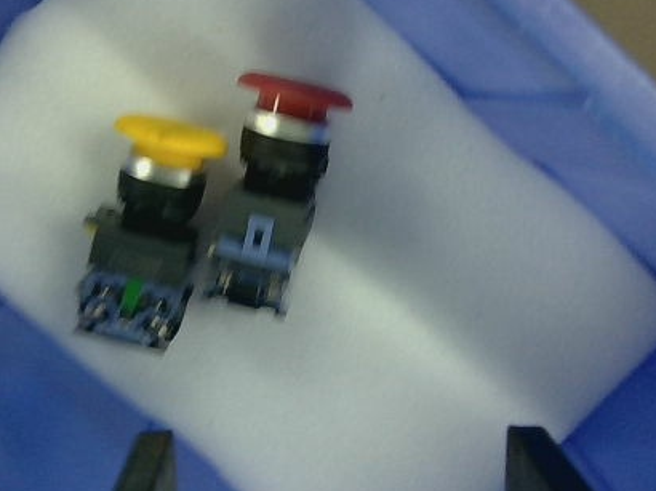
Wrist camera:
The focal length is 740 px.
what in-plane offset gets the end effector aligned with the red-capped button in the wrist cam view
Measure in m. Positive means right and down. (-0.008, -0.079)
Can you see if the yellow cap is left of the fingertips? yes
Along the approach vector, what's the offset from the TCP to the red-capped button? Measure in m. 0.089
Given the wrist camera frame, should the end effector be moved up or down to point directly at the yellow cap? up
